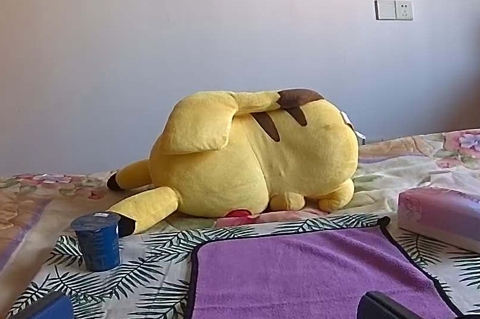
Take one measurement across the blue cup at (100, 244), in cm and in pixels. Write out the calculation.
Physical span ~ 7.8 cm
Opposite edges: (93, 214), (106, 270)
Apparent span = sqrt((106 - 93)**2 + (270 - 214)**2) = 57 px
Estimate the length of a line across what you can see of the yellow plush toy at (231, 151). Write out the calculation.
Physical span ~ 21.2 cm
Opposite edges: (224, 92), (238, 209)
Apparent span = sqrt((238 - 224)**2 + (209 - 92)**2) = 118 px
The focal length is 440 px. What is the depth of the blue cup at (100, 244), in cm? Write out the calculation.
Depth = focal length * physical span / apparent span = 440 * 7.8 / 57 = 60.2 cm
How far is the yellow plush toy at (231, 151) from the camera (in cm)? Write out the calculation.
Depth = focal length * physical span / apparent span = 440 * 21.2 / 118 = 79.1 cm
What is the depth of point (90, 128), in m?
1.794
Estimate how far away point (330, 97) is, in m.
1.754
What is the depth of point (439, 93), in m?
1.728
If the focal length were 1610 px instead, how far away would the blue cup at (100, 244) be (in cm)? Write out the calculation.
Depth = focal length * physical span / apparent span = 1610 * 7.8 / 57 = 220.3 cm
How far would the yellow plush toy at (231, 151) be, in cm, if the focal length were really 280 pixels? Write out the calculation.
Depth = focal length * physical span / apparent span = 280 * 21.2 / 118 = 50.3 cm
